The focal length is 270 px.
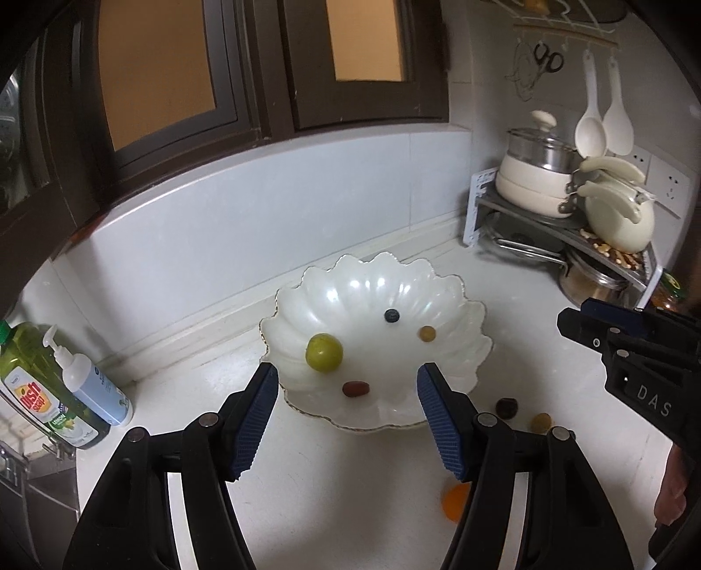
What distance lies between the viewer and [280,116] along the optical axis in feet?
1.095

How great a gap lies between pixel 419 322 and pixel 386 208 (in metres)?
0.209

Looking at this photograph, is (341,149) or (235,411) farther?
(341,149)

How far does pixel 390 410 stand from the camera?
0.933 feet

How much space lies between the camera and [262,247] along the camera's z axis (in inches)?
14.84

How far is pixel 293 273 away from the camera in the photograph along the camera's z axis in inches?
16.91

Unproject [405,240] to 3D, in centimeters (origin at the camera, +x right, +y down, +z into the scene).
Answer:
(11.3, -11.0, 50.6)

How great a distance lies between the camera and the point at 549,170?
12.79 inches

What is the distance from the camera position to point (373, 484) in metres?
0.233

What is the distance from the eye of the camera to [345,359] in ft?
1.158

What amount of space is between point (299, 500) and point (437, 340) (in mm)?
270

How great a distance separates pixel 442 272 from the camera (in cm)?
48.8

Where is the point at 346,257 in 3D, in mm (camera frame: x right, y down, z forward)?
(-1, -63, 423)

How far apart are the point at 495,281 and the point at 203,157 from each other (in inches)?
21.66

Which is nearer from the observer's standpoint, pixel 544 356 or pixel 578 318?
pixel 578 318

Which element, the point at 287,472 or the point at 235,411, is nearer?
the point at 235,411

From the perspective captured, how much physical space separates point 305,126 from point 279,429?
1.424ft
